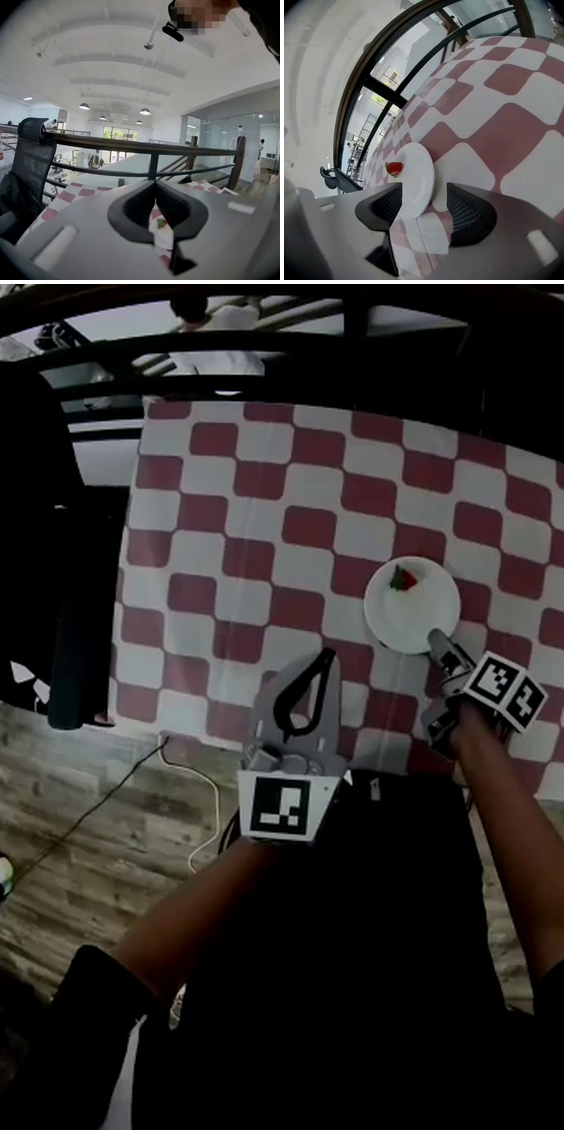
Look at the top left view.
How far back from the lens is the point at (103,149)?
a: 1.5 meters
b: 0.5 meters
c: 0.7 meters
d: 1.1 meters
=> b: 0.5 meters
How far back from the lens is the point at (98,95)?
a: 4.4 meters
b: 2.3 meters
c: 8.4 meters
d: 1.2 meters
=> a: 4.4 meters
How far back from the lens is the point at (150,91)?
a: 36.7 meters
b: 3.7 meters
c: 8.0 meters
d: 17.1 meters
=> b: 3.7 meters
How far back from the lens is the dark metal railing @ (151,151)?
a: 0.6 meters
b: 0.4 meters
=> a: 0.6 meters
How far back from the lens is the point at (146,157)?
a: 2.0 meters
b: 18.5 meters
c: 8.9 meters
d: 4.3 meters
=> a: 2.0 meters
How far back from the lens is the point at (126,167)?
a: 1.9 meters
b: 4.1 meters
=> a: 1.9 meters
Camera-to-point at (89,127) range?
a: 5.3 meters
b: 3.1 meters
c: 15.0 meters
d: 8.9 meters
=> a: 5.3 meters
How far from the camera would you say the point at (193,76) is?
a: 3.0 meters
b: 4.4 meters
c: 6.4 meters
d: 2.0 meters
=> d: 2.0 meters
